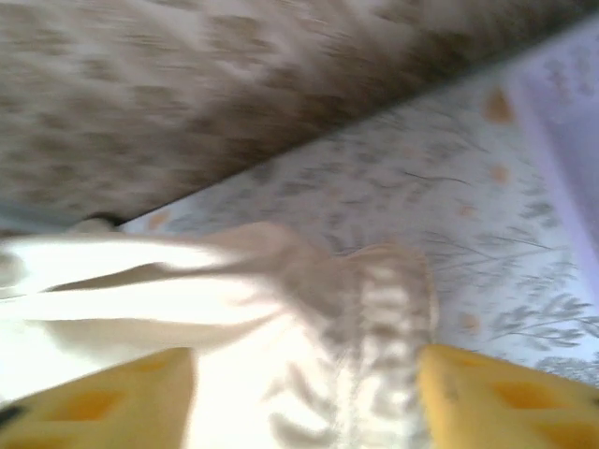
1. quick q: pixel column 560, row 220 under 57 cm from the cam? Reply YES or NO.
YES
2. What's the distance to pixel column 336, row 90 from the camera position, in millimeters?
412
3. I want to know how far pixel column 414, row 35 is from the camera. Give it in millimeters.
340
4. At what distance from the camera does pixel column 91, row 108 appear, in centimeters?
44.1
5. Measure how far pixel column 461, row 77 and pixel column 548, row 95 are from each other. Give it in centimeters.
13.2
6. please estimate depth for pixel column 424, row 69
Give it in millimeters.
381
